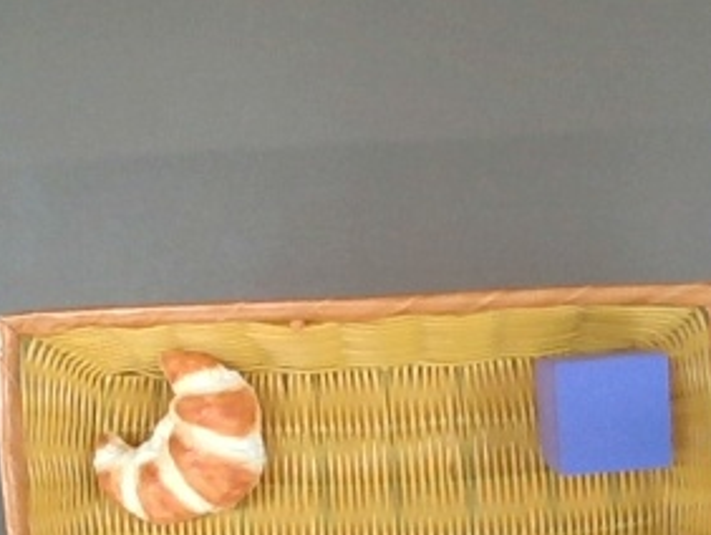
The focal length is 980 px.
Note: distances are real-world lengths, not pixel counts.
**How far off is the spot at pixel (59, 122) from the spot at pixel (283, 152)? A rough figure will do.**
5 inches

**How far off is the spot at pixel (376, 523) from the spot at pixel (634, 533)? A rough figure will do.**
6 inches

**How far off is the spot at pixel (124, 261) from the spot at pixel (591, 251)? A rough figure will do.**
11 inches

